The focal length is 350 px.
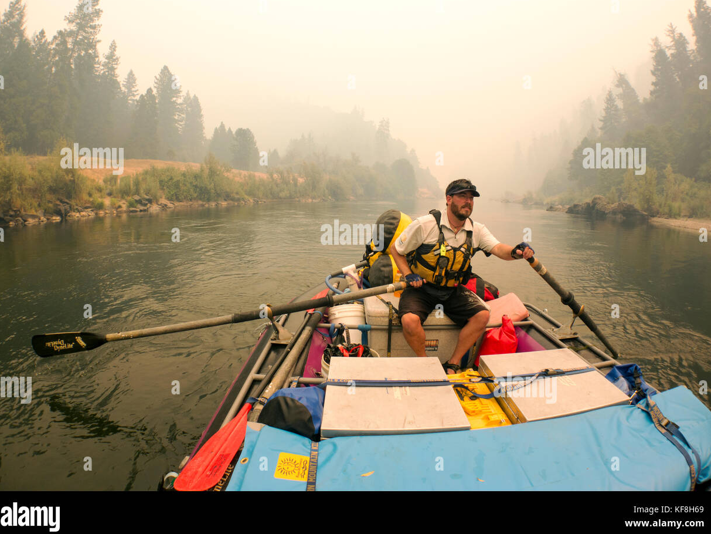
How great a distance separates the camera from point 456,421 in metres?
2.46

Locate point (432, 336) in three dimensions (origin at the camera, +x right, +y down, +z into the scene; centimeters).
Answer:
(96, 86, 429)

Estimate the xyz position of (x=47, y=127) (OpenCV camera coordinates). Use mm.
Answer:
(-48729, -22158, 54100)

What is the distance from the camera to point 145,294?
31.4 feet

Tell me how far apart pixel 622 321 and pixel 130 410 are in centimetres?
1045

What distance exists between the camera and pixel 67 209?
81.7 feet

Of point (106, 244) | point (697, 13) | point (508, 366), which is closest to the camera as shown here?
point (508, 366)

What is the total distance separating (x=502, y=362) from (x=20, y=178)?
29218 millimetres

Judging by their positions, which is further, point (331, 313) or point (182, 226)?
point (182, 226)

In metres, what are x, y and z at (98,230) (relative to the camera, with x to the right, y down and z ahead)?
(-15.12, -2.13, 20.18)

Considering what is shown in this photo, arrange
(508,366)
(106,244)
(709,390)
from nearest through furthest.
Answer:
1. (508,366)
2. (709,390)
3. (106,244)

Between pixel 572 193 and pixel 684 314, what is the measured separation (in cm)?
7676

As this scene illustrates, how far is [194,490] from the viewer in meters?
2.18

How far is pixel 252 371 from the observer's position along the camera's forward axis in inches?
156

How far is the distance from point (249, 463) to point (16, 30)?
87.0 meters

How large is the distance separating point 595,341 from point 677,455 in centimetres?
571

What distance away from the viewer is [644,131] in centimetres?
6081

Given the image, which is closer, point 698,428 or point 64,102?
point 698,428

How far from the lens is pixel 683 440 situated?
7.47ft

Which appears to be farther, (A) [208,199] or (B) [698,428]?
(A) [208,199]

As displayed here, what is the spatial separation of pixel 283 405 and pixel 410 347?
7.13ft

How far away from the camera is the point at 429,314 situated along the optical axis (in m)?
4.26

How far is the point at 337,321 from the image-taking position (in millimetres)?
4652
